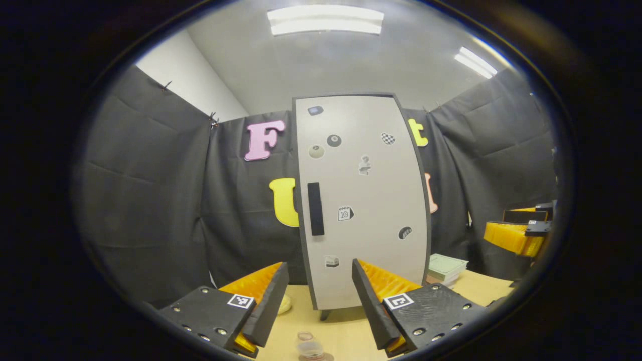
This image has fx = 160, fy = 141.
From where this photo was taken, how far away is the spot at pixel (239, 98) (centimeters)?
230.1 centimeters.
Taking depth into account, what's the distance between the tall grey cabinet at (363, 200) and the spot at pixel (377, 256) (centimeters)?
20.9 centimeters.
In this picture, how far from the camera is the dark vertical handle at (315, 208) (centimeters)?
45.5 centimeters.
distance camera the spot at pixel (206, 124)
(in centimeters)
108.3 centimeters.
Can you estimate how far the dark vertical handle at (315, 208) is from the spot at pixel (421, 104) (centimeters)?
342.6 centimeters.
